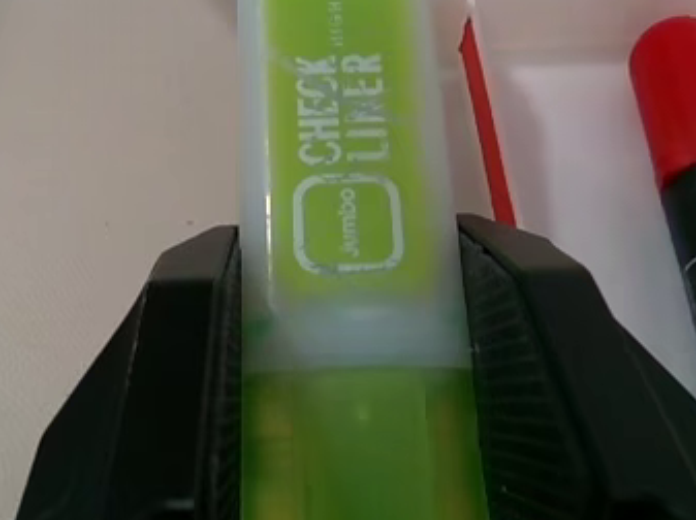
Looking at the spot at pixel (x=40, y=452) and the spot at pixel (x=422, y=31), the camera sits closer to the spot at pixel (x=40, y=452).
Looking at the spot at pixel (x=554, y=411) and the spot at pixel (x=238, y=244), the camera sits closer to the spot at pixel (x=554, y=411).
Looking at the spot at pixel (x=19, y=153) and the spot at pixel (x=286, y=339), the camera sits closer to the spot at pixel (x=286, y=339).
